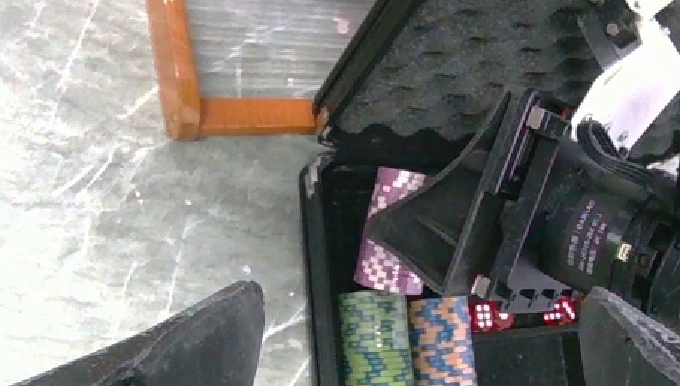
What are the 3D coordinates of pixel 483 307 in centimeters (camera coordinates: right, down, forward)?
(9.4, 7.4, 40.8)

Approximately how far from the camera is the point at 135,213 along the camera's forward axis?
37.1cm

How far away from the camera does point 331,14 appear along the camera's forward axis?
452 mm

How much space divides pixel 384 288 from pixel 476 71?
13.3 cm

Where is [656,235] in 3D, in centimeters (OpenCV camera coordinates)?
(12.4, 1.6, 23.7)

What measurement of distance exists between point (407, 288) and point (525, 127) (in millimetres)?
138

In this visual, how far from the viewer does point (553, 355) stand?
1.464 feet

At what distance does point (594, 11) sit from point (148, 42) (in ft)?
0.830

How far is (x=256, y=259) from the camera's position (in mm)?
390

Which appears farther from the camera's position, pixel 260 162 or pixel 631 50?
pixel 260 162

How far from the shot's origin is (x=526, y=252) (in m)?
0.275

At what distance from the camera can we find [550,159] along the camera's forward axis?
26.5 cm

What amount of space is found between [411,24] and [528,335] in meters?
0.236

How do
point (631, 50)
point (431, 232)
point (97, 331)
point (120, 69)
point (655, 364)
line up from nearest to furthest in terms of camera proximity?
point (655, 364) < point (631, 50) < point (431, 232) < point (97, 331) < point (120, 69)

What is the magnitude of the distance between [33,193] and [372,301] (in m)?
0.182

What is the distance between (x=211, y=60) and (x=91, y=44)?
64 mm

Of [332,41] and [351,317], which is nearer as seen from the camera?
[351,317]

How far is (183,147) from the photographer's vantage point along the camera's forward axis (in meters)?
0.391

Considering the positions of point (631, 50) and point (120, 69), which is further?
point (120, 69)

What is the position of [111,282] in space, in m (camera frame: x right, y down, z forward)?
(-0.117, 0.047, 0.357)

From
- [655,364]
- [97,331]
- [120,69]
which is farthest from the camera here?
[120,69]

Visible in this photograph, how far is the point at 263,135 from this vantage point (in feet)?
1.351

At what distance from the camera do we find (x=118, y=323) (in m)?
0.353
